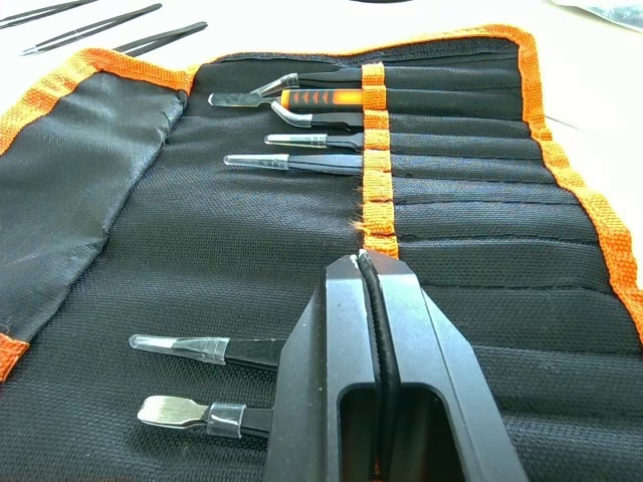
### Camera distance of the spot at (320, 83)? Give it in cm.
The camera is 19.1cm from the spot at (320, 83).

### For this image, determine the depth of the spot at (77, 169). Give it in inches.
5.9in or so.

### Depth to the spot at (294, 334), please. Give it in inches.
It's 2.9in away.

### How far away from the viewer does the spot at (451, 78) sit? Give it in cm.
Roughly 18.5cm from the viewpoint.

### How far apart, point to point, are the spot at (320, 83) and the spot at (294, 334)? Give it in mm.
Looks like 150mm.

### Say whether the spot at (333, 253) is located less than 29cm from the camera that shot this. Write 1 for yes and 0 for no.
1

